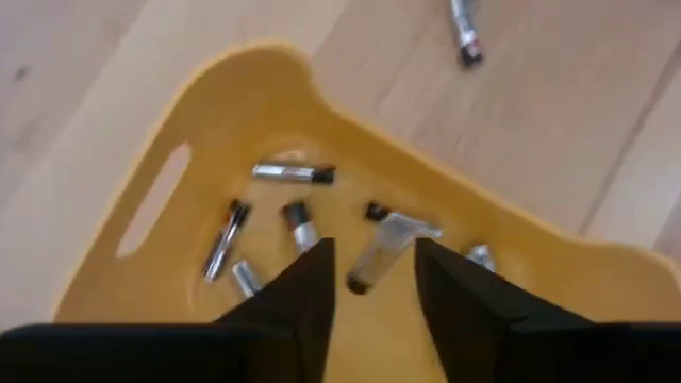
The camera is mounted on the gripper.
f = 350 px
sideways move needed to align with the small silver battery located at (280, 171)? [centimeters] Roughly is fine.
4 left
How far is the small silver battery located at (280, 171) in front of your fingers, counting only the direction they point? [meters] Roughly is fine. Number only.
0.08
